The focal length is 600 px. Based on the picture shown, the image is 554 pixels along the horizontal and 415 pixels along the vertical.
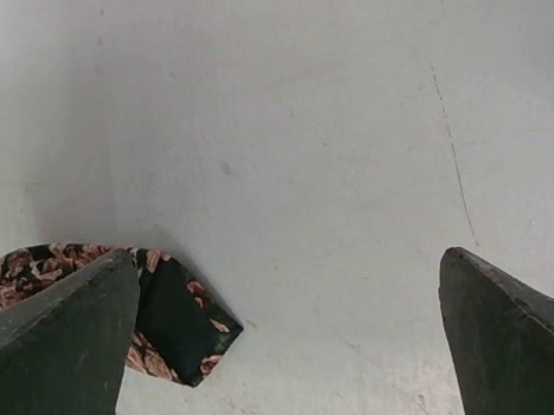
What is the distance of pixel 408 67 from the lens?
21.7 cm

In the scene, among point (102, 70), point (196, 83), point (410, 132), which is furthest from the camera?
point (102, 70)

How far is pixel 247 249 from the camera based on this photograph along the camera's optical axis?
0.286 metres

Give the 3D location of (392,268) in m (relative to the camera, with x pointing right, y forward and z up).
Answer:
(0.046, 0.241, -0.024)

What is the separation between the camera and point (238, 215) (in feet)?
0.934

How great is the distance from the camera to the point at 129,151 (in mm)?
322

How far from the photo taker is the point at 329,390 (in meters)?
0.275

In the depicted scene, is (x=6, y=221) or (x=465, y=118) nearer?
(x=465, y=118)

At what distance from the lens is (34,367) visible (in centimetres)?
9.3

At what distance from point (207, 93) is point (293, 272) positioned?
0.302 ft

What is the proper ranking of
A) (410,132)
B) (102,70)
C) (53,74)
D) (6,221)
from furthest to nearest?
(6,221) > (53,74) > (102,70) > (410,132)

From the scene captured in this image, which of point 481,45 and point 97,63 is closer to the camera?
point 481,45

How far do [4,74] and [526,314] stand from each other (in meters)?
0.368

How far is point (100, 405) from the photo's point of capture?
123mm

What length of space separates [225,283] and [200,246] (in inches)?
0.90

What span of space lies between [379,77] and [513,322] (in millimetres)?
143

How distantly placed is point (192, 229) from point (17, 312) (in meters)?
0.201

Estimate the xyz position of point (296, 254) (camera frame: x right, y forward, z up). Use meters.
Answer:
(0.009, 0.269, -0.021)

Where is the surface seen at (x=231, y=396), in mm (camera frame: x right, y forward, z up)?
(-24, 317, -99)

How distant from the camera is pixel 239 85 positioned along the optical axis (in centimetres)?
26.6

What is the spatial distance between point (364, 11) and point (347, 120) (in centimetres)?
4.2

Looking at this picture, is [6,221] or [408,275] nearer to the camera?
[408,275]

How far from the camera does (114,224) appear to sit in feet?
1.129
